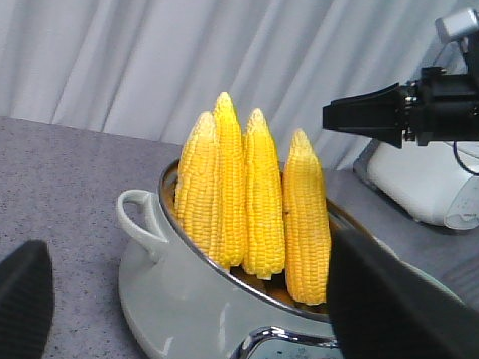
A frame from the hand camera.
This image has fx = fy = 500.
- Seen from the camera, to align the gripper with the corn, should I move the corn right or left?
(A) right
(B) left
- B
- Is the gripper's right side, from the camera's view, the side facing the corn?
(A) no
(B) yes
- B
